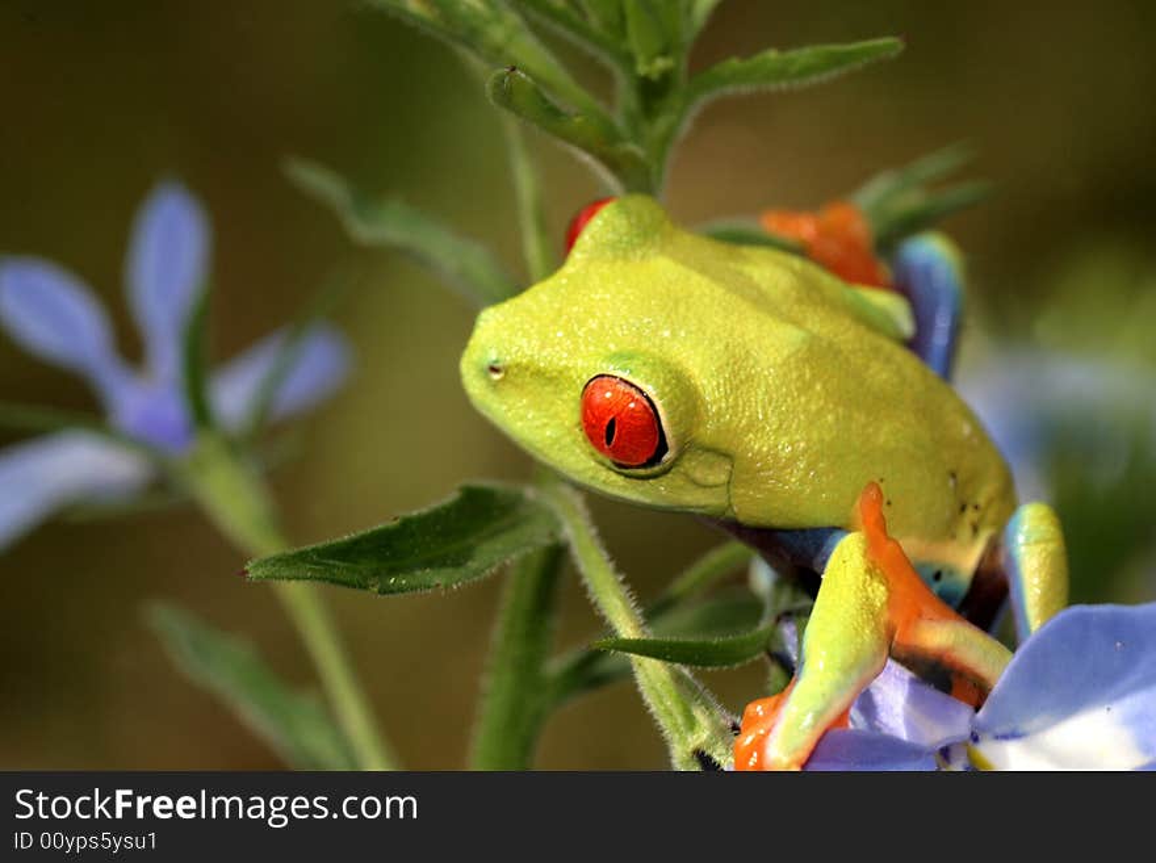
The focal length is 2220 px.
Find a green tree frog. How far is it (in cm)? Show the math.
Location: (782, 438)
Edges: (556, 275), (1039, 621)
Size in the image = sqrt((1039 - 556)^2 + (621 - 275)^2) = 594 px
Physical size ≈ 4.4 cm
Depth = focal length * physical size / size in the image = 2220 * 4.4 / 594 = 16.4 cm
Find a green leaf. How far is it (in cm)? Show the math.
Location: (426, 545)
Edges: (250, 577), (555, 516)
Size in the image = sqrt((555 - 250)^2 + (577 - 516)^2) = 311 px
Physical size ≈ 2.3 cm
Depth = focal length * physical size / size in the image = 2220 * 2.3 / 311 = 16.4 cm
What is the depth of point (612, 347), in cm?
16.0
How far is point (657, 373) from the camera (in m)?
0.16
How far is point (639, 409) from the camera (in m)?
0.16
